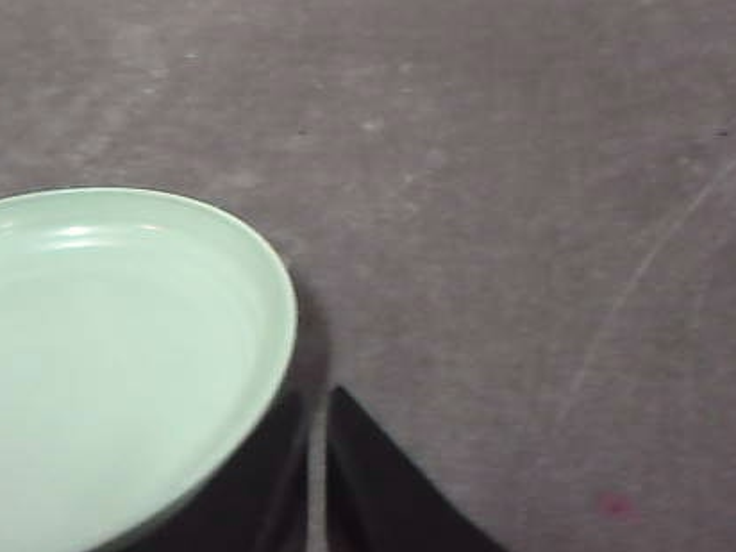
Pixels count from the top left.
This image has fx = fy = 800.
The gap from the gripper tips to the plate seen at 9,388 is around 208 millimeters.
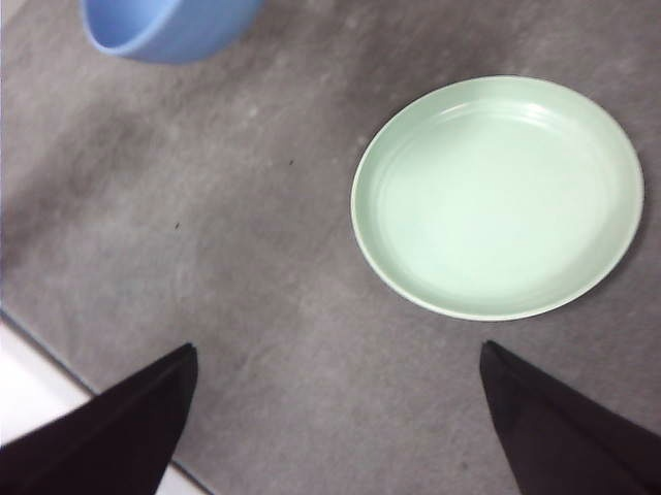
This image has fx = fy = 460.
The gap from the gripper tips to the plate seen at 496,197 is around 271 millimeters.
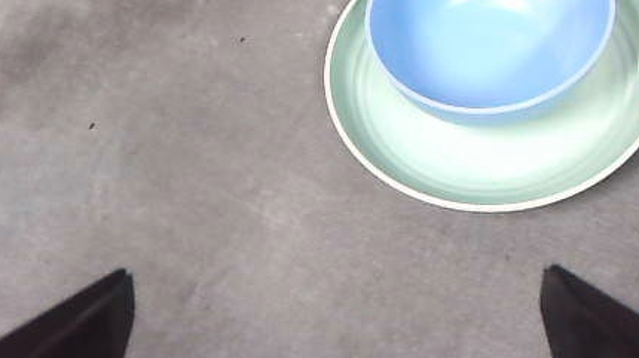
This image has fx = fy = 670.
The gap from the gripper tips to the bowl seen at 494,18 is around 348 millimeters.
